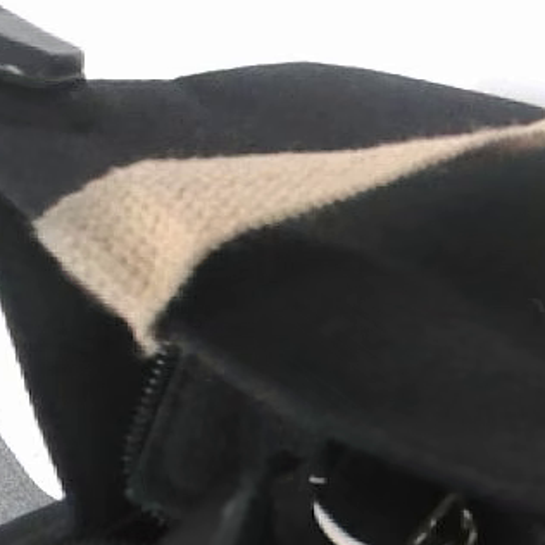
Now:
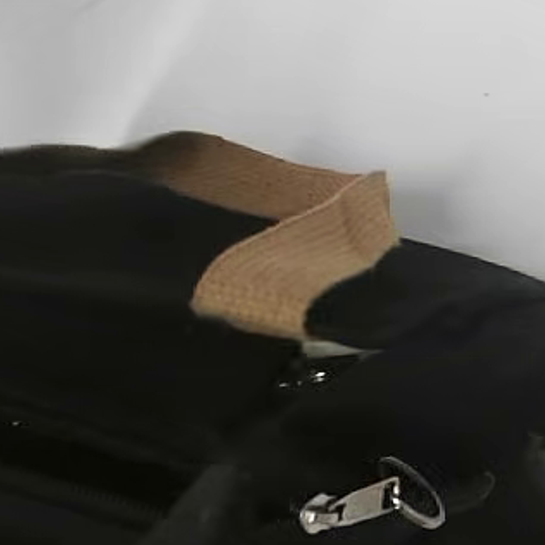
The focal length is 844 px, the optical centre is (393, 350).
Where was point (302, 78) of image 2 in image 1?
out of view
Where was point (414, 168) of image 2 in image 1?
out of view
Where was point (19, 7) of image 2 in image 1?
out of view
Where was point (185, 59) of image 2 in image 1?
out of view
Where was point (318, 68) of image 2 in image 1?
out of view
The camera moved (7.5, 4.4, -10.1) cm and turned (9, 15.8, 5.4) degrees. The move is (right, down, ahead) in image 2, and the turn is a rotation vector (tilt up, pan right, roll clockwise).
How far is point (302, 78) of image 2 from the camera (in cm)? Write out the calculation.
Same point in image 1: out of view, so can't triangulate
Depth ≈ 37.0 cm
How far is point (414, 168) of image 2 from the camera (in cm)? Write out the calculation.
Same point in image 1: out of view, so can't triangulate
Depth ≈ 35.7 cm
